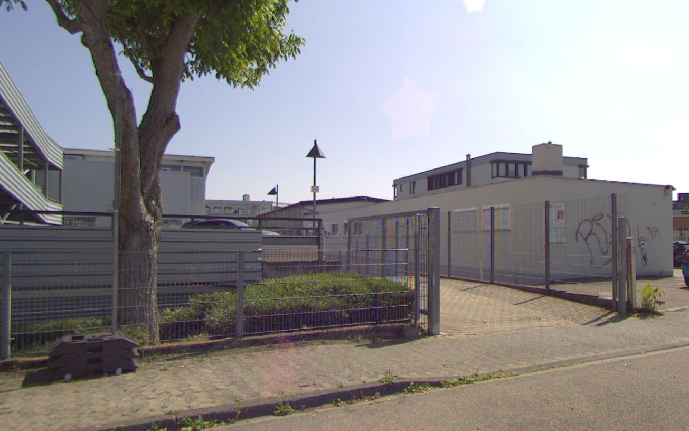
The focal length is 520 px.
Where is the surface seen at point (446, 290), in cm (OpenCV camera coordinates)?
(259, 180, 1293)

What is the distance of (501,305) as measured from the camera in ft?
34.2

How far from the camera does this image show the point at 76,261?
32.9ft

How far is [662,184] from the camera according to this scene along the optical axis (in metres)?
19.0

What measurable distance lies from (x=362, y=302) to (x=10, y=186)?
18.5 metres

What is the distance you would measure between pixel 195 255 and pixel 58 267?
2.46 m

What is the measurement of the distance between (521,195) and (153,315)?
13.8 metres

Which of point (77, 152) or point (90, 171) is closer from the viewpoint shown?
point (90, 171)

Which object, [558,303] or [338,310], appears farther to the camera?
[558,303]

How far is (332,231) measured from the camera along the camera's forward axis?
4103 centimetres

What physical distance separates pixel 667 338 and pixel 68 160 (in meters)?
50.1

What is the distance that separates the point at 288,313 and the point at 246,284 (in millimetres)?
2646

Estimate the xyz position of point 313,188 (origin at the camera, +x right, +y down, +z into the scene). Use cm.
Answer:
(-107, -91, 1820)

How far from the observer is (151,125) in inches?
330

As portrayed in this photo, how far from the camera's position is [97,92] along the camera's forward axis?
726cm

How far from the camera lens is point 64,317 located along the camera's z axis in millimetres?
8832

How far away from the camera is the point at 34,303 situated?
385 inches

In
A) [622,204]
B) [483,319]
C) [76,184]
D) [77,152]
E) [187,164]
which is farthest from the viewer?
[187,164]

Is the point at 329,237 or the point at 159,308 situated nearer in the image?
the point at 159,308

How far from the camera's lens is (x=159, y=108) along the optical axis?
27.8 feet

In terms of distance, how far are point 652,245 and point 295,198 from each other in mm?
36485

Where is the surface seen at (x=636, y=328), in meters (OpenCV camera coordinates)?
(4.77, 1.77, 8.22)

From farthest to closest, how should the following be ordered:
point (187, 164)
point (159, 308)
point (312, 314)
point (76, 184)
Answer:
point (187, 164) > point (76, 184) > point (159, 308) > point (312, 314)
